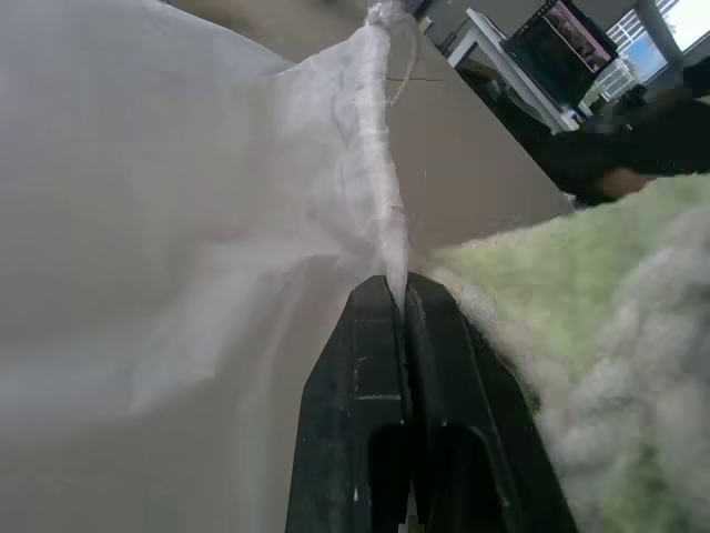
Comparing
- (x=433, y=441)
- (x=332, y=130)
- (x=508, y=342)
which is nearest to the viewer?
(x=433, y=441)

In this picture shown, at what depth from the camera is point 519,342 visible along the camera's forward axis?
83 millimetres

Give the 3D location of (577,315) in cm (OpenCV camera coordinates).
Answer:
(4.0, 0.8, 7.9)

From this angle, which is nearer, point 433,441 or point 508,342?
point 433,441

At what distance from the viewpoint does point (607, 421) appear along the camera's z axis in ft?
0.211

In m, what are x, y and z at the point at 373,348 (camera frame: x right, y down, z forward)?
(0.003, 0.012, 0.067)

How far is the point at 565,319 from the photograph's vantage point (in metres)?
0.080

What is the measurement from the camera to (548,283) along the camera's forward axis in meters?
0.088

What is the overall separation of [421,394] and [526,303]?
0.125ft

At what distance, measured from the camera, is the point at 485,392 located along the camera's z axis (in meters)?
0.061

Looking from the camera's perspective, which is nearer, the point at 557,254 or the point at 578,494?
the point at 578,494

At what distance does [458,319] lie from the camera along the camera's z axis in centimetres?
7.1

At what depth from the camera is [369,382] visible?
6.2 centimetres

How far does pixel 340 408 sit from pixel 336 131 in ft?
0.288

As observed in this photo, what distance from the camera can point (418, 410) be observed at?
2.46 inches

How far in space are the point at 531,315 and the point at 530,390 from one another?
1.6 centimetres

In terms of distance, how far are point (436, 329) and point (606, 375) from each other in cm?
2.7

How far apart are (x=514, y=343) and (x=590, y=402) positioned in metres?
0.019

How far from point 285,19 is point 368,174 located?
315 mm

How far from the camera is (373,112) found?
0.109 metres

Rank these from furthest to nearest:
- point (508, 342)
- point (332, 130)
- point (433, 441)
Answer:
point (332, 130)
point (508, 342)
point (433, 441)

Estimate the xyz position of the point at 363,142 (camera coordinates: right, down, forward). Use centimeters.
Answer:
(0.2, -3.1, 10.8)
